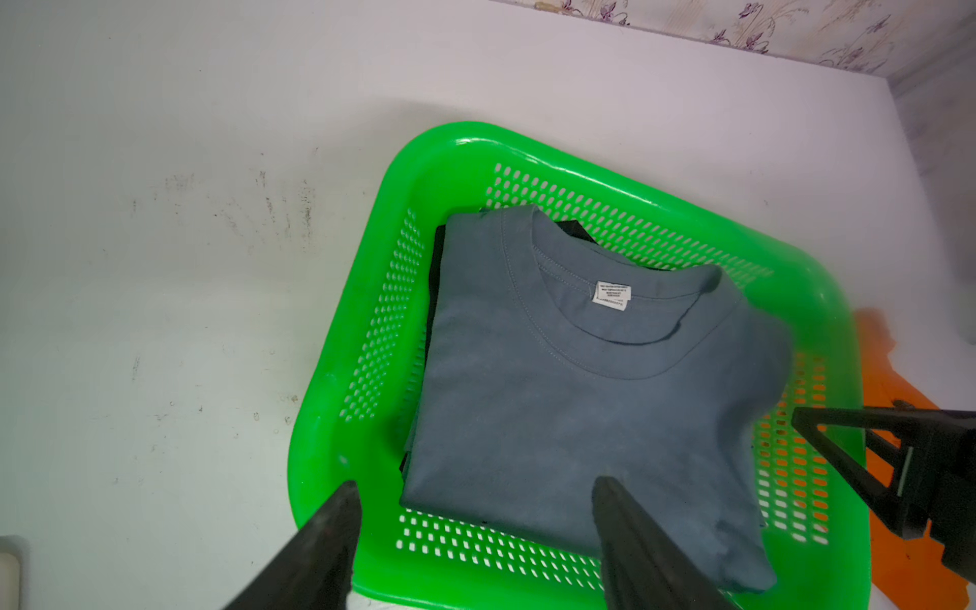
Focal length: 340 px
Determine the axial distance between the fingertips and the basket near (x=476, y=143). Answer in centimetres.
18.4 centimetres
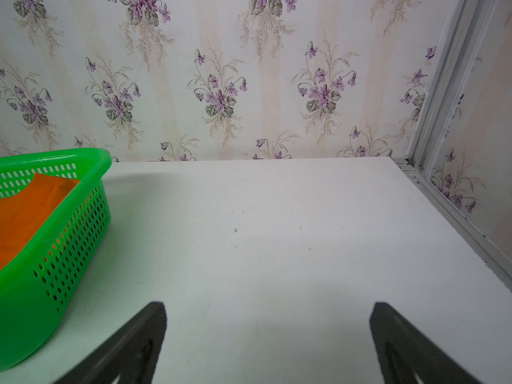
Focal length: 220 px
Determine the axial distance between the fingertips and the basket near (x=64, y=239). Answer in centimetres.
10.6 centimetres
